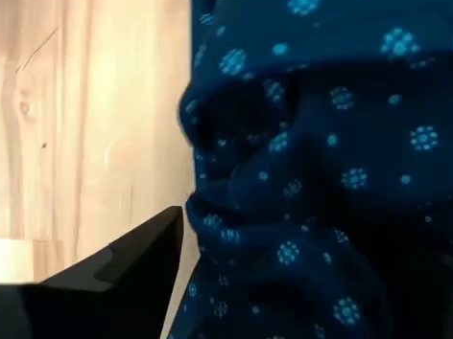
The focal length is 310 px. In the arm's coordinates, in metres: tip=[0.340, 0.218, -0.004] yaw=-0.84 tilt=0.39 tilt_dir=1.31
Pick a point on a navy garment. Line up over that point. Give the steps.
Navy garment: at (360, 105)
Where the gripper would land: (264, 221)
Error right in the image ≈ 0.024 m
Error up in the image ≈ 0.033 m
Image right, in the arm's axes = (cos(yaw), sin(yaw)) = (cos(-0.84), sin(-0.84)) = (0.667, -0.745)
Image up, in the arm's axes = (-sin(yaw), cos(yaw)) = (0.745, 0.667)
Move = error right × image right + error up × image up = 0.024 × (0.667, -0.745) + 0.033 × (0.745, 0.667) = (0.041, 0.004) m
New position = tip + move = (0.340, 0.218) + (0.041, 0.004) = (0.381, 0.222) m
Length of the move = √(0.041² + 0.004²) = 0.041 m
Already lined up (within 0.02 m)? 0.041 ≥ 0.02, so no
